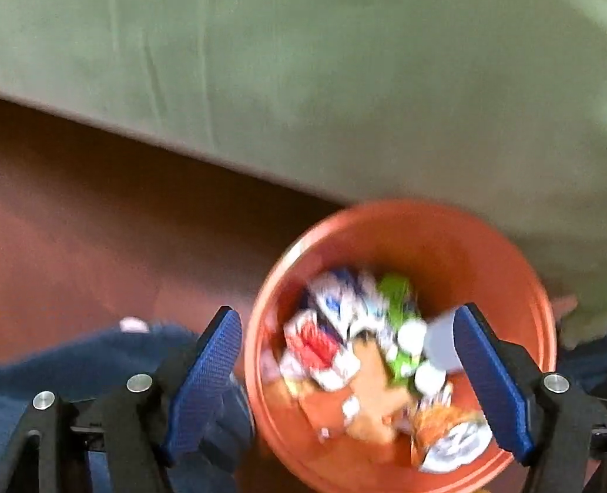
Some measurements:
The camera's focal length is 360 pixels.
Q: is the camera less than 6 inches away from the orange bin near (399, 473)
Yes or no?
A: no
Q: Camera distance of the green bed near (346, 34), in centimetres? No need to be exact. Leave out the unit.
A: 14
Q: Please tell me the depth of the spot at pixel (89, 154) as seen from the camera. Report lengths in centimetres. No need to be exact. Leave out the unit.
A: 57
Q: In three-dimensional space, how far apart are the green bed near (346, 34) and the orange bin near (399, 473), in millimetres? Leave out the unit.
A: 328
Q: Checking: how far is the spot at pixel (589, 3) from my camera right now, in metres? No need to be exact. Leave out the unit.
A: 0.08
